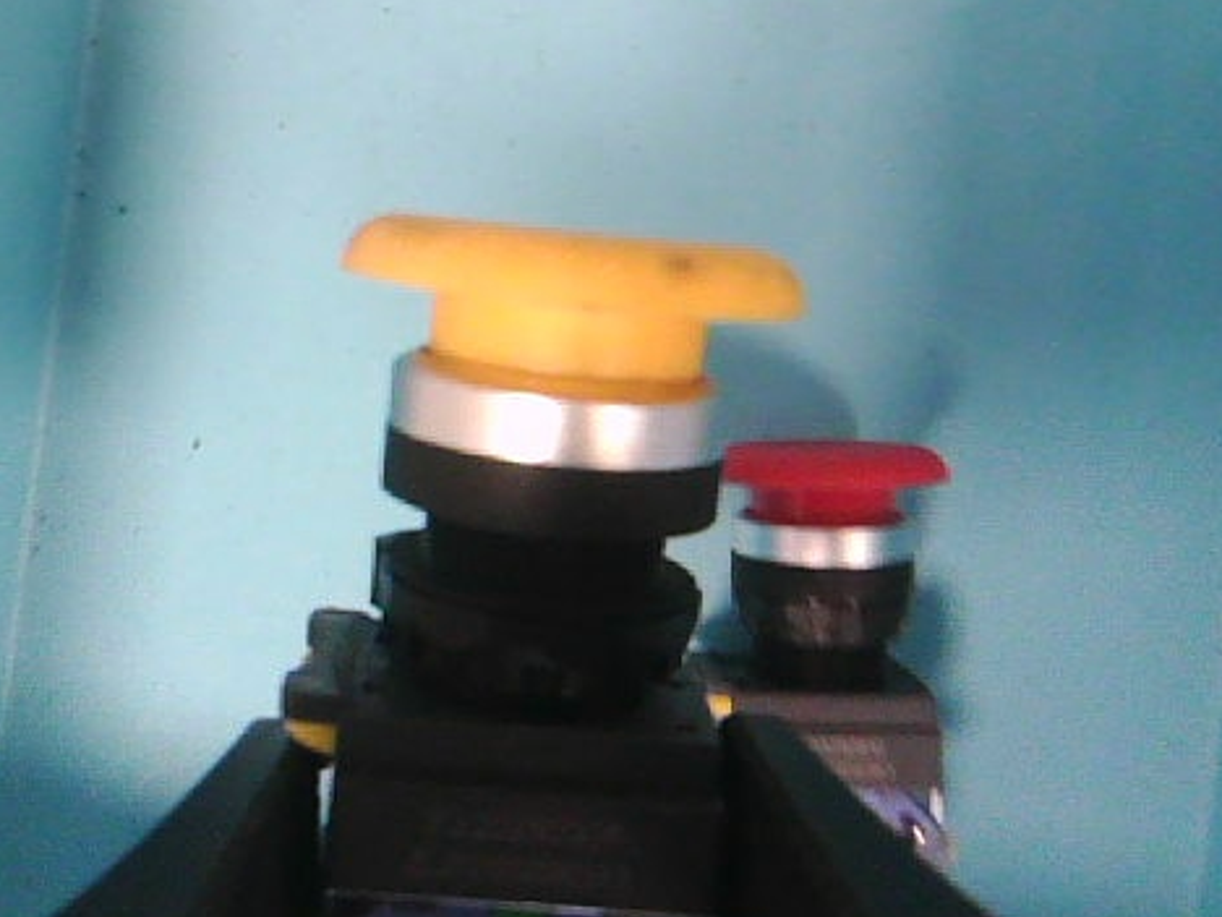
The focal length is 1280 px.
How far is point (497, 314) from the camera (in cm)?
10.0
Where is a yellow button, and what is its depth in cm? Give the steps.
Position in the image: (567, 306)
Endpoints: (564, 381), (579, 233)
Apparent span = √((579 - 564)² + (381 - 233)²) = 149 px
True span ≈ 1.1 cm
Distance from the camera = focal length · true span / apparent span = 1280 · 1.1 / 149 = 9.4 cm
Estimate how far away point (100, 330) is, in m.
0.245
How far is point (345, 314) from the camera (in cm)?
24.4
